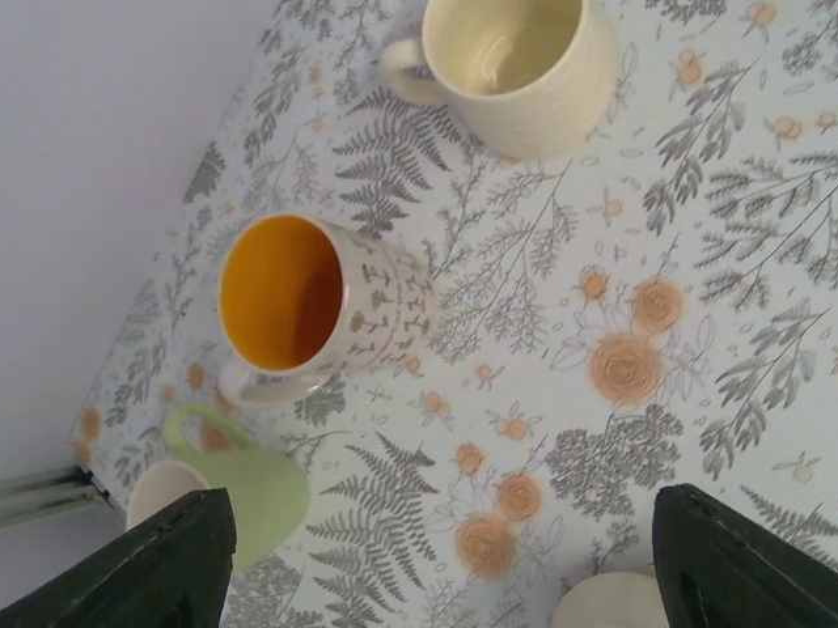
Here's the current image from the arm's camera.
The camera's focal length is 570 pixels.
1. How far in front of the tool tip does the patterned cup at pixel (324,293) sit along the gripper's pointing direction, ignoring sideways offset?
around 26.8cm
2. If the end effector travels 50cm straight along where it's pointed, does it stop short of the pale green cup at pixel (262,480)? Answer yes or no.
no
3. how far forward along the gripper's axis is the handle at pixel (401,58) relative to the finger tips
around 28.9cm
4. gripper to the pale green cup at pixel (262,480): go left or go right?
left
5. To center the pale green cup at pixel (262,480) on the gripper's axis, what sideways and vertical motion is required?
left 11.6cm / down 19.0cm
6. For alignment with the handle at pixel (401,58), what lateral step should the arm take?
left 2.2cm
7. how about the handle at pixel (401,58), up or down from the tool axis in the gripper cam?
up
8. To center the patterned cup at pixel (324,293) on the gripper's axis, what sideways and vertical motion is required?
left 7.4cm / down 7.3cm
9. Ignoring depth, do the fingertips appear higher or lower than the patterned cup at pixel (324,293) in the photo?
lower
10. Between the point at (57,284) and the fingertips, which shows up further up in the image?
the point at (57,284)
